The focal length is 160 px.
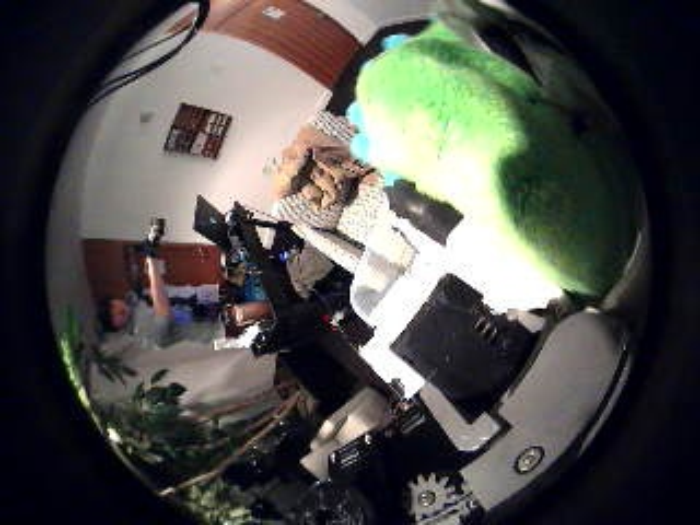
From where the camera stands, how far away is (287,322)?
2.238 ft

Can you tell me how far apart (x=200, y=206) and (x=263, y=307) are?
648 mm

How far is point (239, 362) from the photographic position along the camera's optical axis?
1589mm

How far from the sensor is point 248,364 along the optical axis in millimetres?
1629

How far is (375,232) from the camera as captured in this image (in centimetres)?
25.5

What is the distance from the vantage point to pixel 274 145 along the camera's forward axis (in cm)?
179.2

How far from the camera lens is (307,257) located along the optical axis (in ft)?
3.986

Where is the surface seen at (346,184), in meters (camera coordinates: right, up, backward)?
(0.001, 0.438, -0.936)

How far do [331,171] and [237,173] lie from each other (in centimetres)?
172.7

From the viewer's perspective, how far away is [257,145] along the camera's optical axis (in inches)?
65.12

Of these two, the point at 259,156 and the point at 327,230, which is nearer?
the point at 327,230

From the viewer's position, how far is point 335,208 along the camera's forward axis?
0.972 metres

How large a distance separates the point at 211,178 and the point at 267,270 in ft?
5.710

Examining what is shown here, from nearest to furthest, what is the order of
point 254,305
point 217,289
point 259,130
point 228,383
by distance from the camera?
1. point 254,305
2. point 217,289
3. point 228,383
4. point 259,130

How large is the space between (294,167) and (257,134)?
1.712m

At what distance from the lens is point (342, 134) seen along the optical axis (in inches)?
30.20

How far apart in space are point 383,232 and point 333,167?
0.627m

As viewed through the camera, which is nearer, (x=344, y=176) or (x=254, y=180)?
(x=344, y=176)

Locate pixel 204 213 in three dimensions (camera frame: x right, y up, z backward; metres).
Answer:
(-0.756, 0.239, -0.688)

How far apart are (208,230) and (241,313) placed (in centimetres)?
45.8

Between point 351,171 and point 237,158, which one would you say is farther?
point 237,158

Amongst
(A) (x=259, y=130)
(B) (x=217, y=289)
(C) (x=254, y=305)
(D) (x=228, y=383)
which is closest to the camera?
(C) (x=254, y=305)

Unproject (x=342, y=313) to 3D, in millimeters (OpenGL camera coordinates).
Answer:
(-29, -388, -1111)
